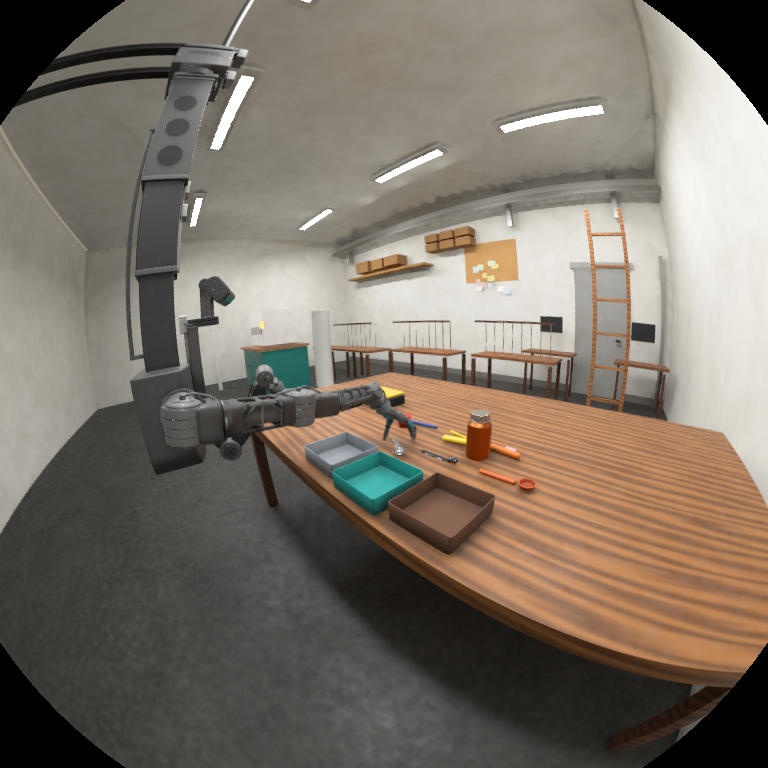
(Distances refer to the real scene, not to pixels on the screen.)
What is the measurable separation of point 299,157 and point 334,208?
2123mm

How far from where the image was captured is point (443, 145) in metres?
2.90

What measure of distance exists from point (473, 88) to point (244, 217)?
5318 mm

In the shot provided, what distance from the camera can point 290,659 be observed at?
0.71 m

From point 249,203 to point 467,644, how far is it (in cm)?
668.2

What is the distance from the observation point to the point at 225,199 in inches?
153.54

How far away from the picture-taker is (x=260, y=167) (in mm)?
3141

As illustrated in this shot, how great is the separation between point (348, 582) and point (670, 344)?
5.35m

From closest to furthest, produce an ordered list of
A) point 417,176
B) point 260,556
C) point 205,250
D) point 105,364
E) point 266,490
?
point 260,556 → point 266,490 → point 417,176 → point 105,364 → point 205,250

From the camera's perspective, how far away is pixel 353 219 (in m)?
6.17

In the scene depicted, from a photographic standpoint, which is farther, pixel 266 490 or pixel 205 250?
pixel 205 250

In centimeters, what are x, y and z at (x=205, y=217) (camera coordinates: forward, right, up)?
(440.9, -386.1, 360.1)

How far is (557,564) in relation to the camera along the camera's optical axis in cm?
43.1

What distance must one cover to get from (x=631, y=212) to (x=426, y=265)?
4.60 m

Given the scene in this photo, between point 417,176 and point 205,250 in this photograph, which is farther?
point 205,250

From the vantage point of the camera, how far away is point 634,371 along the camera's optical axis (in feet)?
11.05

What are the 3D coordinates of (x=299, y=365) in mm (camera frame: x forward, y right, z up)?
(5512, -1725, 378)

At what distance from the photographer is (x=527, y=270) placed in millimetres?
4539

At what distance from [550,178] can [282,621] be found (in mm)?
6396

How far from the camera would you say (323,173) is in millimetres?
3711

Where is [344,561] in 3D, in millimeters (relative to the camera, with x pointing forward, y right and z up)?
(1349, -224, -1005)

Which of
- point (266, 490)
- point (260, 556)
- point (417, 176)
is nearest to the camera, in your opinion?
point (260, 556)
